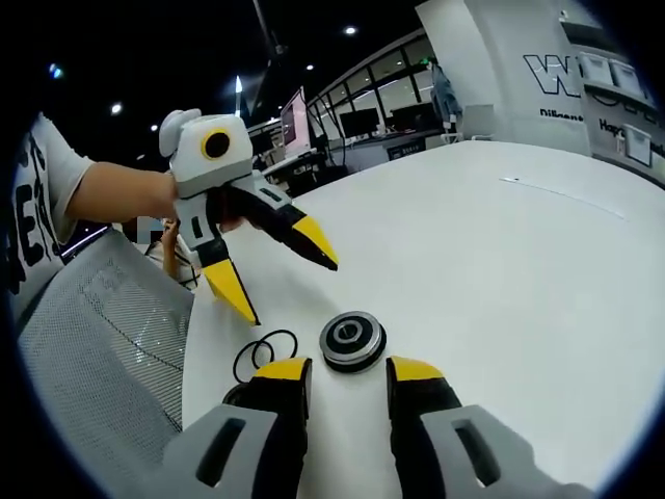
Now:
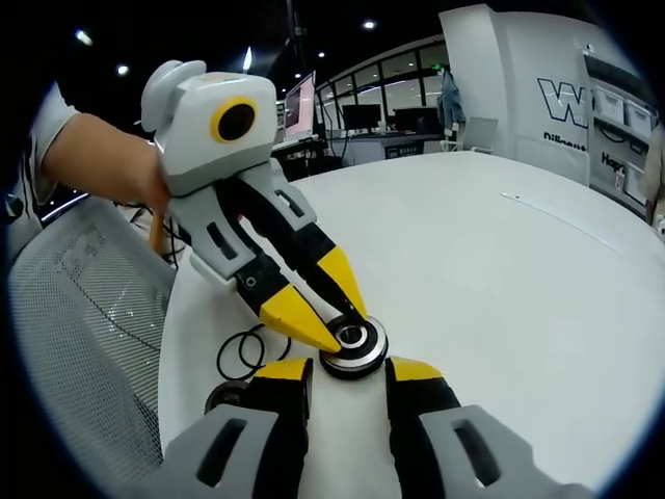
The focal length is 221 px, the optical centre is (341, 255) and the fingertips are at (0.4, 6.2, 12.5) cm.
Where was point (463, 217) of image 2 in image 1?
[460, 208]
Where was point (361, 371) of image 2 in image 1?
[359, 364]
